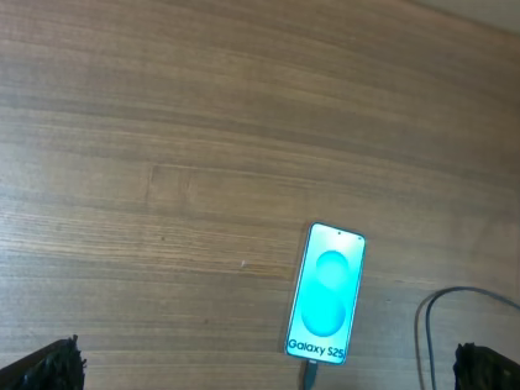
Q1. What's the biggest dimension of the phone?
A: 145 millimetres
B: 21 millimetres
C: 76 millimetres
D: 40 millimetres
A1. A

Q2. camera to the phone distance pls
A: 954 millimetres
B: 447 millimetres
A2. B

